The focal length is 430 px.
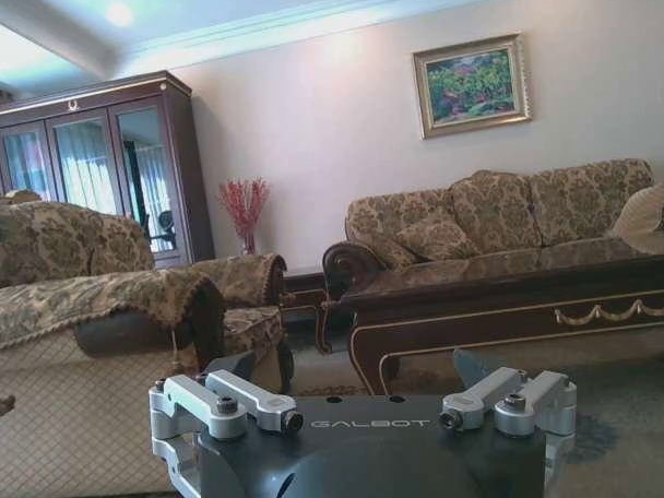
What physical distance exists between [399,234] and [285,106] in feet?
4.715

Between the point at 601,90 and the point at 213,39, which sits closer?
the point at 601,90

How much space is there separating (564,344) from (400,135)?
191.8 centimetres

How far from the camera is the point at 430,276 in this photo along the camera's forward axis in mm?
1490

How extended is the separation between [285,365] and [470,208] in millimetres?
1738

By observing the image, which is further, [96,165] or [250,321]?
[96,165]

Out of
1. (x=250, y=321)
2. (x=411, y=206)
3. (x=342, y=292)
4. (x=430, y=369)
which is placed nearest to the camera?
(x=250, y=321)

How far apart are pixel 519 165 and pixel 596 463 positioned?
2.518 m

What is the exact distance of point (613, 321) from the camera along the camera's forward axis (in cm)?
121.5

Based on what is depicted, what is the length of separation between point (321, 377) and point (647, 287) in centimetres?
146.6

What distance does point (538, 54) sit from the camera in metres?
3.168

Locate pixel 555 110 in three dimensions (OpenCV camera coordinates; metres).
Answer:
(1.644, -1.017, 3.163)

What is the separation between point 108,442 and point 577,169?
120.67 inches

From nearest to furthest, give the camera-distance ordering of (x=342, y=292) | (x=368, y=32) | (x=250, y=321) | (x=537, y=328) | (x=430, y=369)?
1. (x=537, y=328)
2. (x=250, y=321)
3. (x=430, y=369)
4. (x=342, y=292)
5. (x=368, y=32)

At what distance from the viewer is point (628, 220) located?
8.477ft

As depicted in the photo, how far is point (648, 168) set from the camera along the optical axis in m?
2.801

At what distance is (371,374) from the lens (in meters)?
1.314

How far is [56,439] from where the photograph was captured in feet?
4.008

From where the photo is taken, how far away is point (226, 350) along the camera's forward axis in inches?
53.95

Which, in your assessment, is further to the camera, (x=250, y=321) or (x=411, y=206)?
(x=411, y=206)

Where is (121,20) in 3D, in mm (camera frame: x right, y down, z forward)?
(-1554, -1691, 3196)

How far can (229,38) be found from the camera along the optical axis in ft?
11.439

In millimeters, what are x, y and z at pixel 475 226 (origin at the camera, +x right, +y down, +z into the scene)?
(985, -152, 2949)
